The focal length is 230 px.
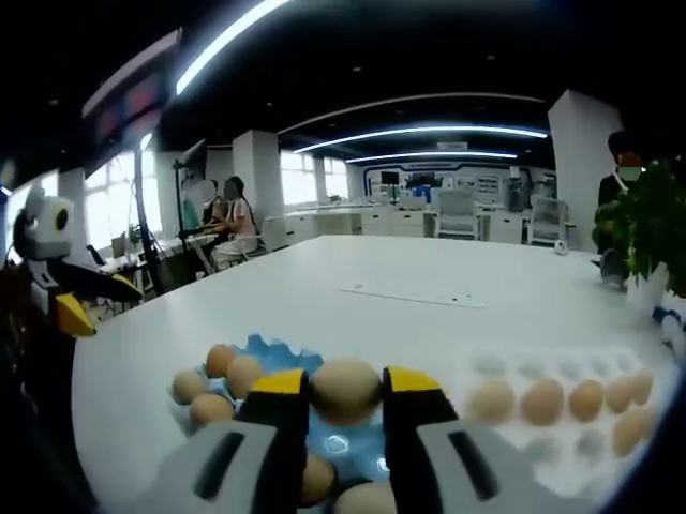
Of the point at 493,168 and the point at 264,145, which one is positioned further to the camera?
the point at 493,168

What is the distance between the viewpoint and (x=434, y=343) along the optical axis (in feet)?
0.872

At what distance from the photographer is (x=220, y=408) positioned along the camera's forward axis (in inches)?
5.12

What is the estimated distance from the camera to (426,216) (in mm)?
2372

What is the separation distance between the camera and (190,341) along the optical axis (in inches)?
11.39

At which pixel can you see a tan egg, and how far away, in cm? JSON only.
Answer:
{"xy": [345, 390], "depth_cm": 9.6}

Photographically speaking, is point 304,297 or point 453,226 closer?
point 304,297

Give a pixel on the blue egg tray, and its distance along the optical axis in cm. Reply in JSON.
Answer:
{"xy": [277, 353], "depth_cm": 23.5}

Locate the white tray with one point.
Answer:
(536,439)

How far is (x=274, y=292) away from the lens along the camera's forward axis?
0.475m

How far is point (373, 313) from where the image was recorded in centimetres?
36.3

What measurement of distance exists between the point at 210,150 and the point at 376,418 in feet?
17.840

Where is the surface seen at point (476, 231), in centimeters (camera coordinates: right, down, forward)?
(138.1, -35.6, 207.9)

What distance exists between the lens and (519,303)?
12.51 inches

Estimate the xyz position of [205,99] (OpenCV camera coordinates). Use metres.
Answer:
(-2.088, -2.476, 2.149)

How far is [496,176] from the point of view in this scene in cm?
506.1

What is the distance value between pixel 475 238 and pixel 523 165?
5121 mm

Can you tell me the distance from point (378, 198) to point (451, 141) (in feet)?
8.755

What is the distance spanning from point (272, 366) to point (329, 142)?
5.619 metres

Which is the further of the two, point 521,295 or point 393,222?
point 393,222
